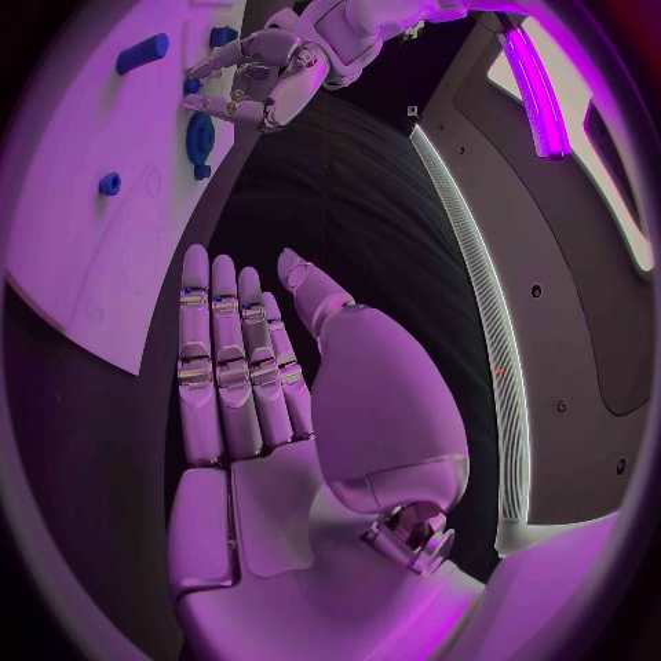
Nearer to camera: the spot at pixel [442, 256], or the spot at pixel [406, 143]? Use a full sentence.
In the comparison between the spot at pixel [442, 256] and the spot at pixel [406, 143], the closer to the camera is the spot at pixel [442, 256].
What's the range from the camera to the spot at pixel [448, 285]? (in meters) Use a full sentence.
The camera is separated from the spot at pixel [448, 285] by 1.23 m.
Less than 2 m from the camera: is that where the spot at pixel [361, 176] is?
Yes
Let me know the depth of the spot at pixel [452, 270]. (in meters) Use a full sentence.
The spot at pixel [452, 270] sits 1.35 m from the camera.
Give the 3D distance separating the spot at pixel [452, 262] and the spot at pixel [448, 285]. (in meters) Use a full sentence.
The segment joining the spot at pixel [452, 262] and the spot at pixel [448, 285] has a length of 0.34 m.
